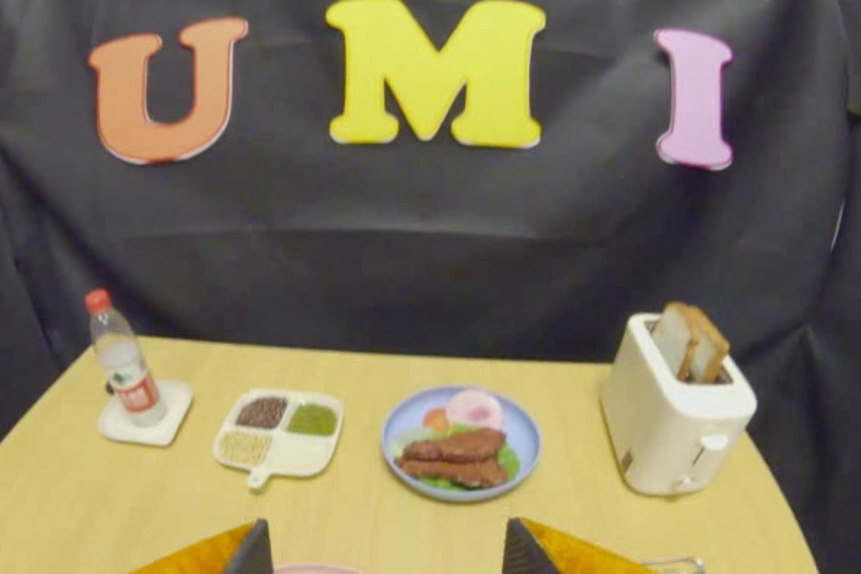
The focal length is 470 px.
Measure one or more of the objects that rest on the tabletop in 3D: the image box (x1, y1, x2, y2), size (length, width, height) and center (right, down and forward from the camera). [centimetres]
1. white divided sauce dish: [213, 388, 344, 490]; [15.6, 11.7, 1.5]; [-19.0, 22.3, 51.8] cm

